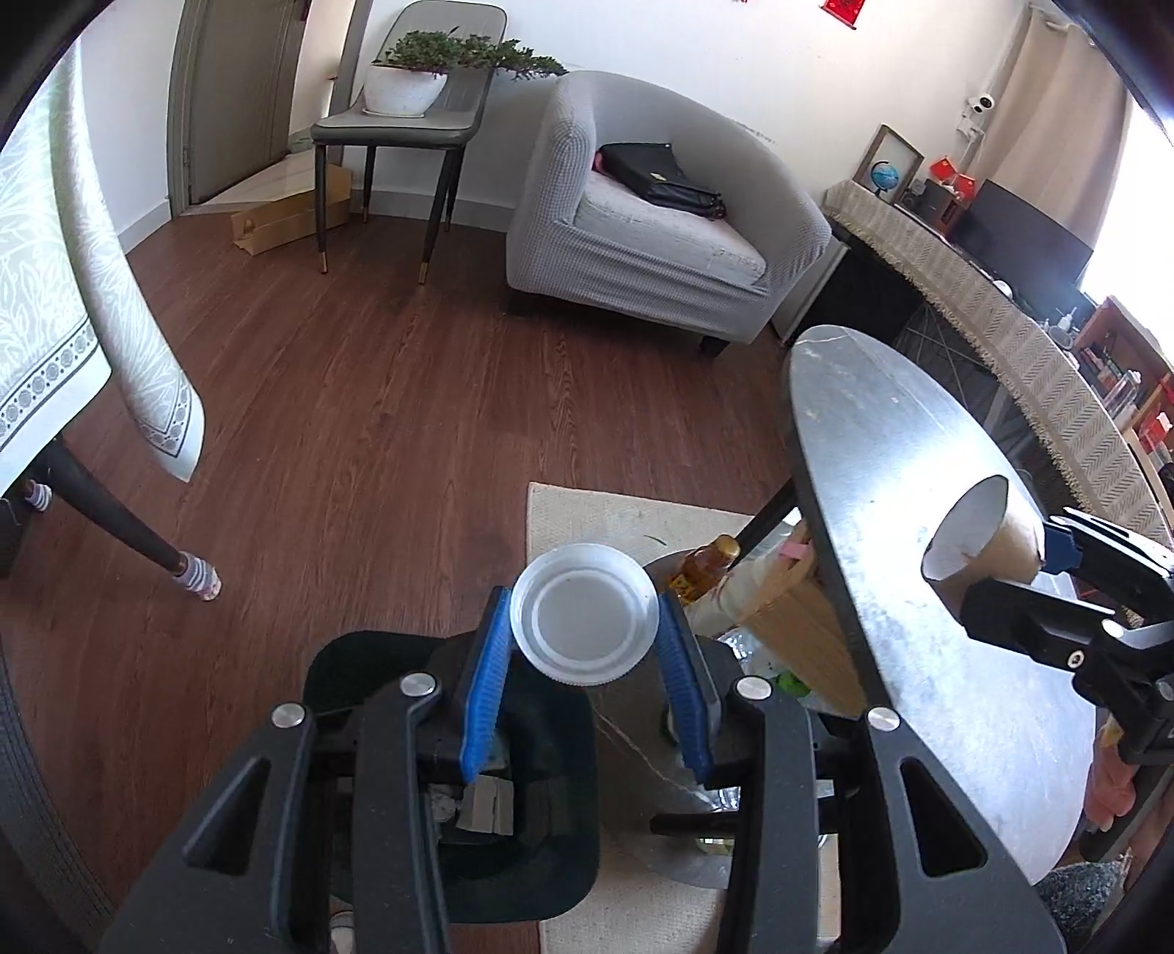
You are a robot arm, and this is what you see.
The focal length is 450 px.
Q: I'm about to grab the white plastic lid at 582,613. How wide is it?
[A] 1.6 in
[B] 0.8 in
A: [A]
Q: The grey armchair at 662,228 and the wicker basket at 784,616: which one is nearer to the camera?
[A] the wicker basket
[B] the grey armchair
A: [A]
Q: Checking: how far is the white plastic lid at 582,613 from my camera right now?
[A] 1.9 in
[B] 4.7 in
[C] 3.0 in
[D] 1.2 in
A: [B]
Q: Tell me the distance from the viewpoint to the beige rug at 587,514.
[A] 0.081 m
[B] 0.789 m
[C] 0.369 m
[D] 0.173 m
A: [B]
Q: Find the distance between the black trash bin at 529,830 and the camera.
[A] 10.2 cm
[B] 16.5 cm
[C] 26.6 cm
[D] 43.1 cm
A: [D]
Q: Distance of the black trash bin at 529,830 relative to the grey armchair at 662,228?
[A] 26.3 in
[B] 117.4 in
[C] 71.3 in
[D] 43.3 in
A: [D]
